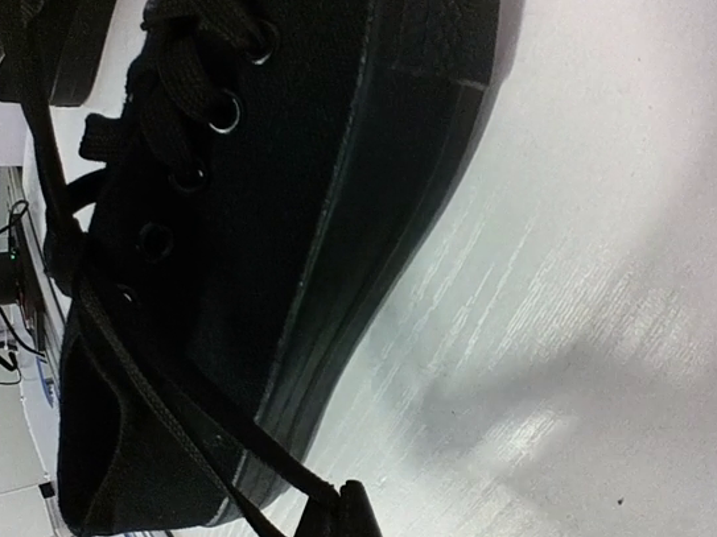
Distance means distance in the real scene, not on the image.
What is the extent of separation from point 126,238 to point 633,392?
0.108m

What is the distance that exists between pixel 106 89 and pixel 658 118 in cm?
28.6

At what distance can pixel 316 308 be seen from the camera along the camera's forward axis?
9.3 cm

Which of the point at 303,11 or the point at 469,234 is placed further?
the point at 469,234

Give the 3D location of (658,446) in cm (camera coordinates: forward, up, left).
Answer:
(7.1, -3.4, -5.8)

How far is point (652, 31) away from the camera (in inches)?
2.52

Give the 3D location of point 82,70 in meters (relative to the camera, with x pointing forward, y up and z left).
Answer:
(0.244, 0.132, 0.182)

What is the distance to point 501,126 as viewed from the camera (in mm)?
88

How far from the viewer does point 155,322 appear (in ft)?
0.309

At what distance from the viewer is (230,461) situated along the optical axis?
10.6 centimetres

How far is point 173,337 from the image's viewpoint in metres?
0.098

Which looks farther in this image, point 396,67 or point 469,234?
point 469,234

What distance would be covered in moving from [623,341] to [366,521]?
2.27 inches

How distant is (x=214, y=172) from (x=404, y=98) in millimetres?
38

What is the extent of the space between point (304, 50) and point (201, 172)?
0.103 ft

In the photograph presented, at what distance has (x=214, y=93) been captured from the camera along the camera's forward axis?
76 millimetres

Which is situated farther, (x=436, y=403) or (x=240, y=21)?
(x=436, y=403)

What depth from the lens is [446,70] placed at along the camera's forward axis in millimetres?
72

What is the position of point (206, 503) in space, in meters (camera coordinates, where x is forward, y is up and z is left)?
(0.122, -0.073, 0.046)

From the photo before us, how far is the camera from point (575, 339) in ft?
0.269
